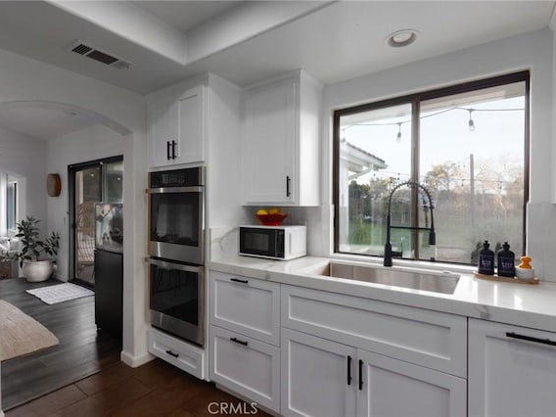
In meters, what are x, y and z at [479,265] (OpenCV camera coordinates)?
(1.21, 0.34, 1.81)

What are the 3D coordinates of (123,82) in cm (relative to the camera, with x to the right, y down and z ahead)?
(-121, -99, 242)

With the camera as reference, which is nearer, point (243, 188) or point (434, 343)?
point (434, 343)

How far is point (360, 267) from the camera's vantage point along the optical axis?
2191mm

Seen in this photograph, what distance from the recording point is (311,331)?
1740mm

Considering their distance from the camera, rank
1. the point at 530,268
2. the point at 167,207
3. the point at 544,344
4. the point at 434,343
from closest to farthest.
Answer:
the point at 544,344
the point at 434,343
the point at 530,268
the point at 167,207

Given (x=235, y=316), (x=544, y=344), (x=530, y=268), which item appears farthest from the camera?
(x=235, y=316)

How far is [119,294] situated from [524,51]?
143 inches

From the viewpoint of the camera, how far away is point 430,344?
4.56 ft

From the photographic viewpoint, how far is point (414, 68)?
83.0 inches

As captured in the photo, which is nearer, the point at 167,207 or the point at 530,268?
the point at 530,268

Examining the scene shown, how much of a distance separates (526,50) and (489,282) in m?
1.36

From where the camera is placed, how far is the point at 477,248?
1.97m

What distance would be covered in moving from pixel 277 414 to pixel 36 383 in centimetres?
188

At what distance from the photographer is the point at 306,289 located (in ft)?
5.78

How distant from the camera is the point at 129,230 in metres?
2.61

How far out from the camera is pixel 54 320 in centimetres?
361

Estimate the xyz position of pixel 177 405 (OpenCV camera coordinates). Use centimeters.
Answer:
(-68, 134, 208)

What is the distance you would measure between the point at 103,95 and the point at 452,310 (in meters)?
2.75

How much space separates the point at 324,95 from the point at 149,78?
1.38m

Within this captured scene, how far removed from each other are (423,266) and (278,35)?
1.72m

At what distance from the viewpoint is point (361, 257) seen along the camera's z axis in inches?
90.6

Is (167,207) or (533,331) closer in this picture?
(533,331)
